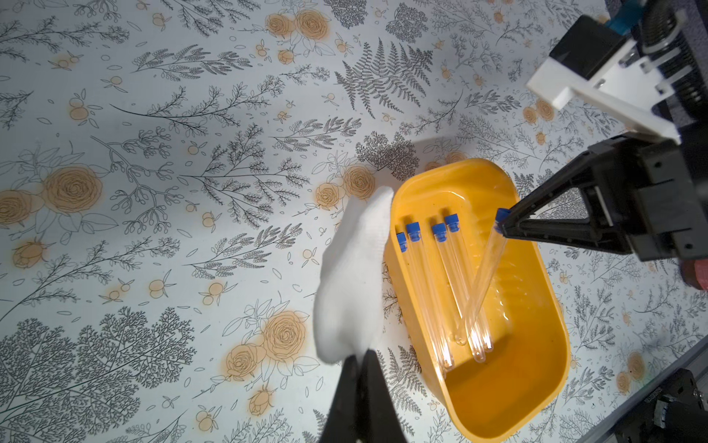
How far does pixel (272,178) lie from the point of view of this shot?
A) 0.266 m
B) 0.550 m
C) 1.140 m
A)
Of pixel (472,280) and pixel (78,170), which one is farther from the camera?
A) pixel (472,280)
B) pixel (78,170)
A)
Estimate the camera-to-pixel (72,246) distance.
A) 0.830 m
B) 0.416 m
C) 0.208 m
C)
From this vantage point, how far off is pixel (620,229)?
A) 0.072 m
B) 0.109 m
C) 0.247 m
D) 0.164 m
D)
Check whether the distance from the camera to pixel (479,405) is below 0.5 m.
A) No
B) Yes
B)
